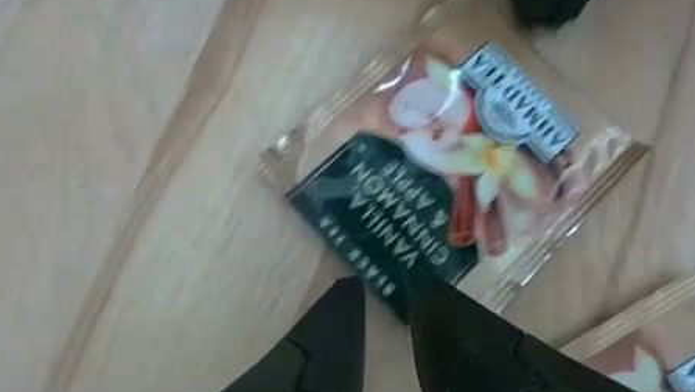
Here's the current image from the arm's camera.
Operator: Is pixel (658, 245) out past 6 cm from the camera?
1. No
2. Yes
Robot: 2.
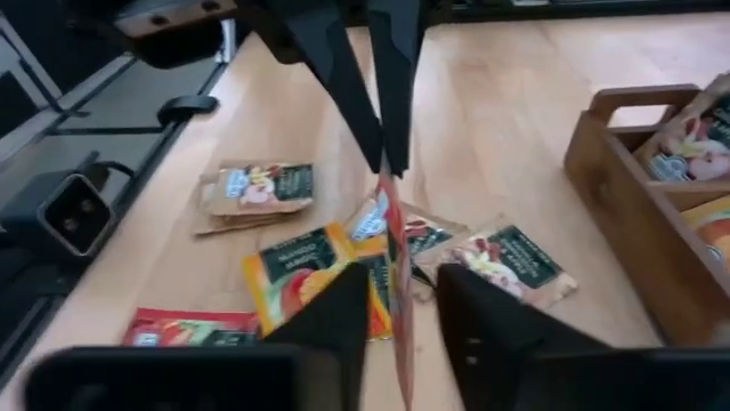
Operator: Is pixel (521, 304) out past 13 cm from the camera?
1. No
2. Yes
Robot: 1.
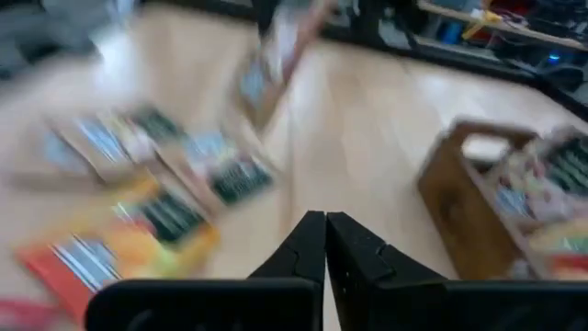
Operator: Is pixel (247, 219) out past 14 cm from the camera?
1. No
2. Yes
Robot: 2.
